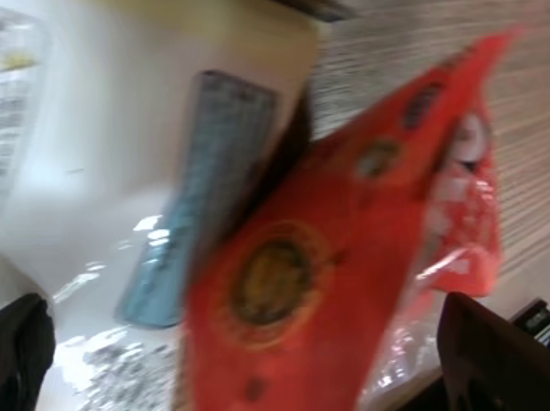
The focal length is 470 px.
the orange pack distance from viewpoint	0.090 metres
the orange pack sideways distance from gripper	right by 0.025 metres
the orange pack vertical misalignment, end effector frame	up by 0.019 metres
